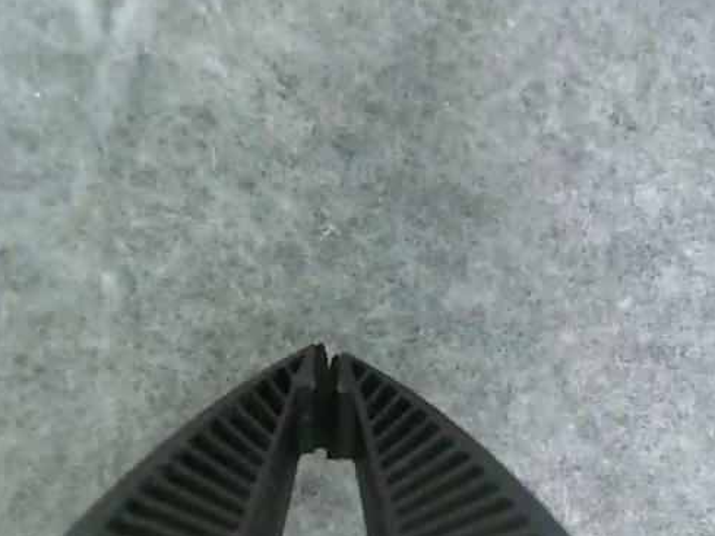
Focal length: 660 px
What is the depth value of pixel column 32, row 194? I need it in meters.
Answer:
0.131 meters.
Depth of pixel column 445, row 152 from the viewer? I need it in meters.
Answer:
Approximately 0.160 meters.
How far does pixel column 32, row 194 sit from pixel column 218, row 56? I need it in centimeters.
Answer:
I get 4.9 centimeters.
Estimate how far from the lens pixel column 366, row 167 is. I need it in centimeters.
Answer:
The camera is 15.3 centimeters from pixel column 366, row 167.
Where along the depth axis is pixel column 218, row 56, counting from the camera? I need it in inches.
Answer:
The depth is 5.7 inches.
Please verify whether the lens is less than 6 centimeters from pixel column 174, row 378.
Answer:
No.
